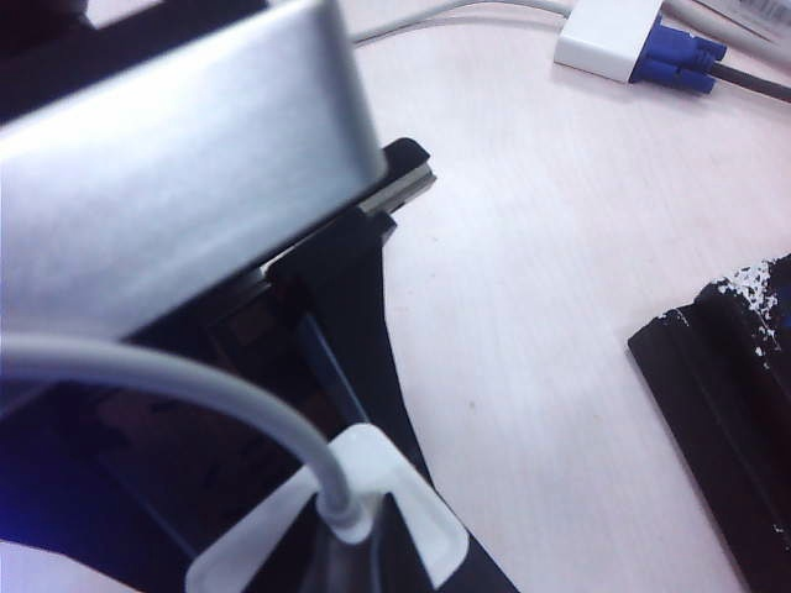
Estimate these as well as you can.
**Should the gripper move right or left so that it ends up farther from the charger at (428, 524)?**
left

**hey, quick one: which side does the blue plug at (674, 58) need to scoot toward to be centred horizontally in the picture?**
left

**Which vertical image direction should the gripper follow to keep its distance from the blue plug at (674, 58)?**
down

**Destination is the blue plug at (674, 58). Moving the charger at (428, 524) there: closer to the camera or farther from the camera?**
farther

